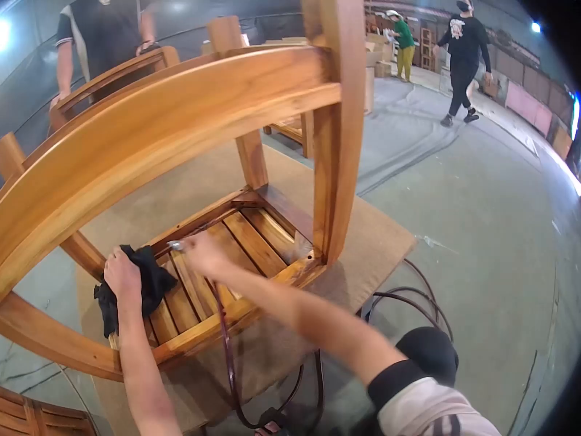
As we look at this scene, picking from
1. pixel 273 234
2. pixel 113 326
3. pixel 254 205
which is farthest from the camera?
pixel 254 205

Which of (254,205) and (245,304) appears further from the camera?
(254,205)

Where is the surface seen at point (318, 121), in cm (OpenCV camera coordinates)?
(3.5, -11.3, 24.5)

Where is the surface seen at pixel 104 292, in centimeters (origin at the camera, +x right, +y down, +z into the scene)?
(-39.0, 15.6, 33.2)

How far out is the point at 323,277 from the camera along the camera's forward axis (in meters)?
0.428

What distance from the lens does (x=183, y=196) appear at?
2.099 ft

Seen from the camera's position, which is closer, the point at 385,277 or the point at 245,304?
the point at 245,304

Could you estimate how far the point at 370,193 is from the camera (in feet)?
3.659

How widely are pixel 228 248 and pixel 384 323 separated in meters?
0.581

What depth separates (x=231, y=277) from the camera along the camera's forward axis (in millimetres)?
326

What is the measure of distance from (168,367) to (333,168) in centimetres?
43.3

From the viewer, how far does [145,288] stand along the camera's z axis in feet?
1.218

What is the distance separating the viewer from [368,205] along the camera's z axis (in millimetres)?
561

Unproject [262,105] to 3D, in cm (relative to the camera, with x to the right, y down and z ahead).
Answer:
(-1.9, -8.4, 15.1)

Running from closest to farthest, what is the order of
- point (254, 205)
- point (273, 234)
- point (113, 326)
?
point (113, 326)
point (273, 234)
point (254, 205)

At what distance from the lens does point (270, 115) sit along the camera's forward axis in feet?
0.520

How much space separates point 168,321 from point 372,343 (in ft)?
1.214

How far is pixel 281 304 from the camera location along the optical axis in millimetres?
292

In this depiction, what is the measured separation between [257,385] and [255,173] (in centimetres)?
45.2

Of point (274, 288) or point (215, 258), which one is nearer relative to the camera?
point (274, 288)

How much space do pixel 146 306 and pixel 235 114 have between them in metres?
0.419

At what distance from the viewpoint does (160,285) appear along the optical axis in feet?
1.257

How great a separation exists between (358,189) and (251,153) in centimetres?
75.6
